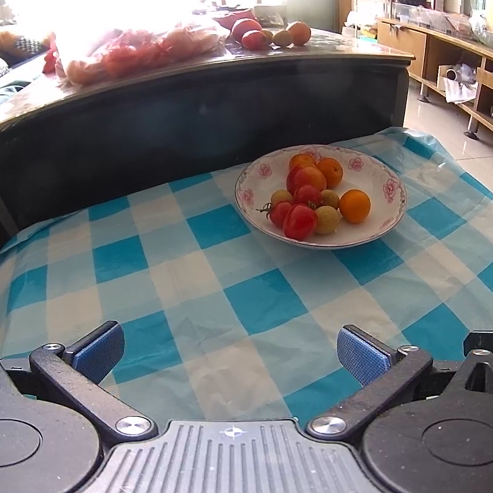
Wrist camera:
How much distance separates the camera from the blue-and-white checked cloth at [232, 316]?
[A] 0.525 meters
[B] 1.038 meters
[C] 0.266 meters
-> C
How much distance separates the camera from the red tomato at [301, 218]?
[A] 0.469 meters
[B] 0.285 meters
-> B
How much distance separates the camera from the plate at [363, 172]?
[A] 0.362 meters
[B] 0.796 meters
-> A
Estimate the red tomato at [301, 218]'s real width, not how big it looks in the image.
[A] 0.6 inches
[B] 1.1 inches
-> B
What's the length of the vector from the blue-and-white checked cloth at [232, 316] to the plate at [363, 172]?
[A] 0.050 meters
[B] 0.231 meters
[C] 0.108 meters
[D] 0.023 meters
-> B
